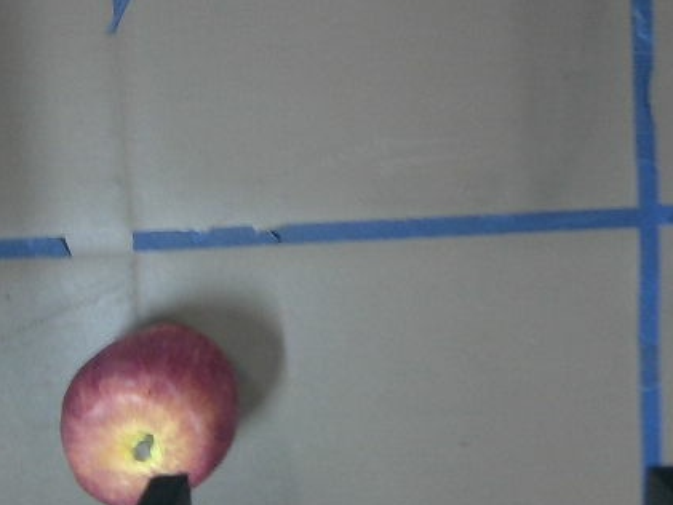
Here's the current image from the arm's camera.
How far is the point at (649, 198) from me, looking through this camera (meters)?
0.350 metres
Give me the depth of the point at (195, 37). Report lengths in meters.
0.347 metres
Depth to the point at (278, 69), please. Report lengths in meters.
0.347 metres
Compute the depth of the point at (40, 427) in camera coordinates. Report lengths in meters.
0.383 metres
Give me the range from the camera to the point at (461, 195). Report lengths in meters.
0.354 metres
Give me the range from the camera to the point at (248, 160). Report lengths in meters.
0.355 metres
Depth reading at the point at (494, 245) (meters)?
0.357 metres
